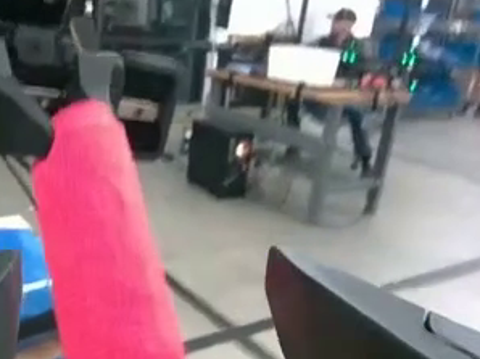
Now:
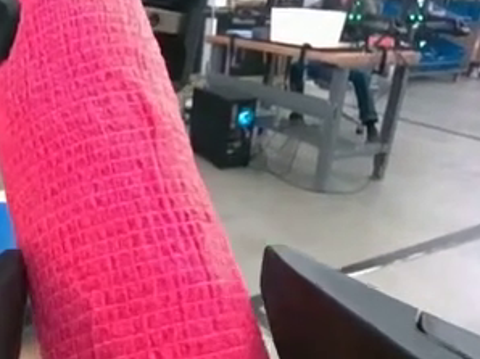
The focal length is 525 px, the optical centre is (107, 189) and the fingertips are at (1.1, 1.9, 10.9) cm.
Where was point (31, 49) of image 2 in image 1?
[59, 158]
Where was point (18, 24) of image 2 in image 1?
[52, 143]
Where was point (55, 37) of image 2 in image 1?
[74, 154]
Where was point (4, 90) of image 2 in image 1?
[42, 178]
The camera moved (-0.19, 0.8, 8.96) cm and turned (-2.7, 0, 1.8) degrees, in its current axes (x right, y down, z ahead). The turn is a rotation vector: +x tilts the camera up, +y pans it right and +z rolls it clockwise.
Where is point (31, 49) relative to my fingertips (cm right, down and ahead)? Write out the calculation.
Match in image 1: (59, 158)
Lens distortion: small
Corrected for the turn = (59, 158) rotated by (2.7, 0, -1.8) degrees = (57, 135)
Shift in y = 135 - 49 = 86 px
Pixels from centre = 135 - 189 = -54 px
Depth = (focal length * move down - pixels from centre * move ahead) / shift = (525 * 0.8 - (-54) * 8.96) / 86 = (420 - (-483.84)) / 86 = 903.84 / 86 = 10.5 cm
Right of the camera = (x - centre x) * depth / focal length = (31 - 107) * 10.5 / 525 = -1.5 cm
Down from the camera = (y - centre y) * depth / focal length = (49 - 189) * 10.5 / 525 = -2.8 cm
Offset = (right, down, depth) - fingertips = (-1.5, -2.8, 10.5) - (1.1, 1.9, 10.9) = (-2.6, -4.7, -0.4) cm
Would the fingertips close on that exact spot? no
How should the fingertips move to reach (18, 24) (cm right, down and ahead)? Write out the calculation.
Match in image 1: (52, 143)
Lens distortion: small
Corrected for the turn = (52, 143) rotated by (2.7, 0, -1.8) degrees = (50, 120)
Shift in y = 120 - 24 = 96 px
Pixels from centre = 120 - 189 = -69 px
Depth = (focal length * move down - pixels from centre * move ahead) / shift = (525 * 0.8 - (-69) * 8.96) / 96 = (420 - (-618.24)) / 96 = 1038.24 / 96 = 10.8 cm
Right of the camera = (x - centre x) * depth / focal length = (18 - 107) * 10.8 / 525 = -1.8 cm
Down from the camera = (y - centre y) * depth / focal length = (24 - 189) * 10.8 / 525 = -3.4 cm
Offset = (right, down, depth) - fingertips = (-1.8, -3.4, 10.8) - (1.1, 1.9, 10.9) = (-2.9, -5.3, -0.1) cm
Would the fingertips close on that exact spot? no
